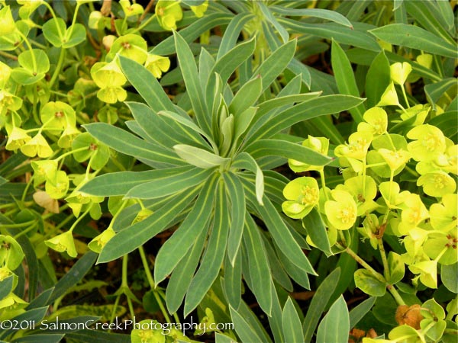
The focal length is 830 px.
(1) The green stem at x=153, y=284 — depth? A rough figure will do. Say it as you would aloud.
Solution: fifty-five centimetres
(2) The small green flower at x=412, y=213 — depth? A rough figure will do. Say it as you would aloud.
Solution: forty-three centimetres
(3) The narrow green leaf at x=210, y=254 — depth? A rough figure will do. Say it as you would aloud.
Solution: forty-seven centimetres
